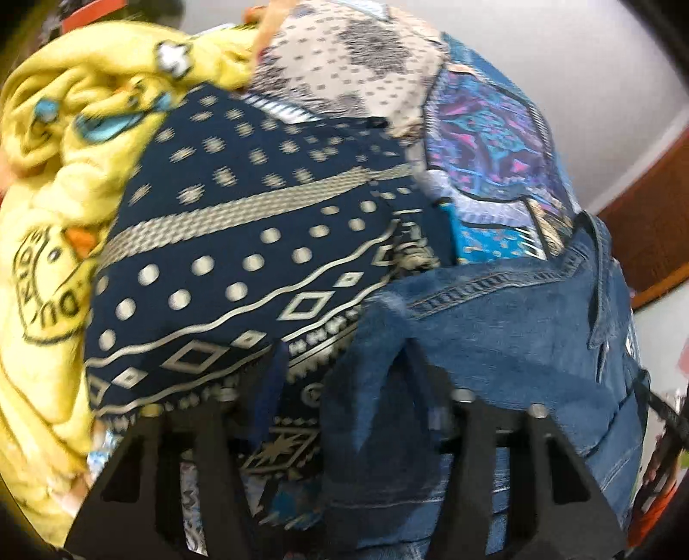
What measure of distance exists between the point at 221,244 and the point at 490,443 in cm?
12.5

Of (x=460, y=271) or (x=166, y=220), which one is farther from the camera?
(x=460, y=271)

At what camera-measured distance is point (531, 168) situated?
255 millimetres

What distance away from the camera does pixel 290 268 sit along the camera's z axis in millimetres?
124

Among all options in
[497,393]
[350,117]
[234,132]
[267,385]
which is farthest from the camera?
[350,117]

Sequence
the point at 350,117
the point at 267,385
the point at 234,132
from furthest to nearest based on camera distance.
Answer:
the point at 350,117
the point at 234,132
the point at 267,385

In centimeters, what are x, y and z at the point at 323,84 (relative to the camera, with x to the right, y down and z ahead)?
(-2.2, -20.1, 21.8)

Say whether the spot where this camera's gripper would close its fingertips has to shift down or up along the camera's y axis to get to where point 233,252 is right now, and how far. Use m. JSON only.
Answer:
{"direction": "up", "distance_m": 0.047}

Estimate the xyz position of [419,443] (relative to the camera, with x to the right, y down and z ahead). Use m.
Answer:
(0.030, 0.066, 0.089)

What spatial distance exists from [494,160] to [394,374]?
27.7 centimetres

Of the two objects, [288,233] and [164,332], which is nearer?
[164,332]

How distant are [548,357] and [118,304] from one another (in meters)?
0.22

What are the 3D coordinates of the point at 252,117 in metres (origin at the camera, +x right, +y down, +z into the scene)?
(-0.060, -0.105, 0.141)

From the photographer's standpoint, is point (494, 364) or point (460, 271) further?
point (460, 271)

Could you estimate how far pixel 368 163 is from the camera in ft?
0.60

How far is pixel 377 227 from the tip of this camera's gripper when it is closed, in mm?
72

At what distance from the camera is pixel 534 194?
235mm

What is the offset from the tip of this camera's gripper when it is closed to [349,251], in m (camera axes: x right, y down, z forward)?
(0.003, -0.050, 0.012)

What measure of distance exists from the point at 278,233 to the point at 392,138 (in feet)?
0.54

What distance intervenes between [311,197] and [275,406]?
0.11 meters

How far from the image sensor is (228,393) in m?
0.07

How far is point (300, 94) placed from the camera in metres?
0.21

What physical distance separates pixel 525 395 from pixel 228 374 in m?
0.15

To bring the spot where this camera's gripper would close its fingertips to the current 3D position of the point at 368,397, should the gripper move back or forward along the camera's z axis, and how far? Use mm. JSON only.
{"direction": "back", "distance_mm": 35}

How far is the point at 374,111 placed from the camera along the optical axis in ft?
0.82

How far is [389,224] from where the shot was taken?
0.515 feet

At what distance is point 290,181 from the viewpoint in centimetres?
13.9
